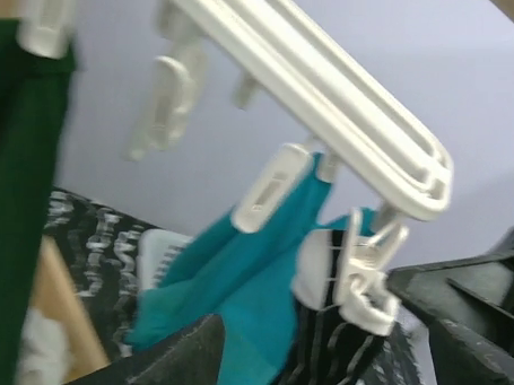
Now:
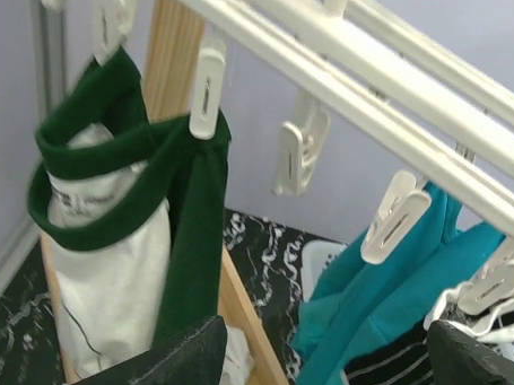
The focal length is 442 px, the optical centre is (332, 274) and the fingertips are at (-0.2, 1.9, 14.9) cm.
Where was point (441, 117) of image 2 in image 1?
[330, 88]
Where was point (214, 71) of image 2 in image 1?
out of view
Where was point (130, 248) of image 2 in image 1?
out of view
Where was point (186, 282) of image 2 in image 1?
out of view
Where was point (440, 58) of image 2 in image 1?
[327, 44]
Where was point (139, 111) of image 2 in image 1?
out of view
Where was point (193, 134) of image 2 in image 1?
[24, 48]
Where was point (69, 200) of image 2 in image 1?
out of view
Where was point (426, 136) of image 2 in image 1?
[320, 96]
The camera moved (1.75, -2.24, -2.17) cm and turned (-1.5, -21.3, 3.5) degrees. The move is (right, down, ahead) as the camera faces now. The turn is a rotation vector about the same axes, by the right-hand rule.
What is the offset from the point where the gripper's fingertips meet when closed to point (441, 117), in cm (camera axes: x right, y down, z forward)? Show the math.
Match in image 1: (330, 88)
Lens distortion: small
Corrected for the turn = (330, 88) rotated by (1.5, 21.3, -3.5) degrees = (490, 56)
Disparity in y = 56 - 117 = -61 px
Pixels from centre = 56 - 274 = -218 px
Depth = (focal length * move down - pixels from centre * move ahead) / disparity = (442 * (-2.24) - (-218) * (-2.17)) / (-61) = (-990.08 - 473.06) / (-61) = -1463.14 / (-61) = 24.0 cm
Right of the camera = (x - centre x) * depth / focal length = (441 - 332) * 24.0 / 442 = 5.9 cm
Down from the camera = (y - centre y) * depth / focal length = (117 - 274) * 24.0 / 442 = -8.5 cm
Offset = (right, down, depth) - fingertips = (5.9, -8.5, 24.0) - (-0.2, 1.9, 14.9) = (6.1, -10.4, 9.1) cm
If I closed now, would that point be between the fingertips? no
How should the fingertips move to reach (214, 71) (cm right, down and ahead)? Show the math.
Match in image 1: out of view, so can't triangulate
Depth by eye ≈ 23.2 cm
Right of the camera = (x - centre x) * depth / focal length = (214 - 332) * 23.2 / 442 = -6.2 cm
Down from the camera = (y - centre y) * depth / focal length = (71 - 274) * 23.2 / 442 = -10.7 cm
Offset = (right, down, depth) - fingertips = (-6.2, -10.7, 23.2) - (-0.2, 1.9, 14.9) = (-6.0, -12.6, 8.3) cm
If I closed now, would that point be between the fingertips? no
